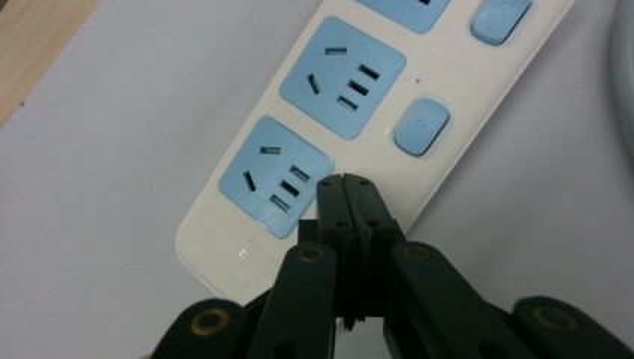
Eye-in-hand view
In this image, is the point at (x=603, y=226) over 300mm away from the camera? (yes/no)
no
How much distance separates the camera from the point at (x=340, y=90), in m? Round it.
0.11m
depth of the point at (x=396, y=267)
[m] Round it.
0.07m
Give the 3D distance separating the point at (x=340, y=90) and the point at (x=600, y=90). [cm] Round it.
10cm
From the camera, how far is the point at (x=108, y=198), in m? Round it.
0.18m
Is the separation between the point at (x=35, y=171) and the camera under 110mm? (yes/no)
no
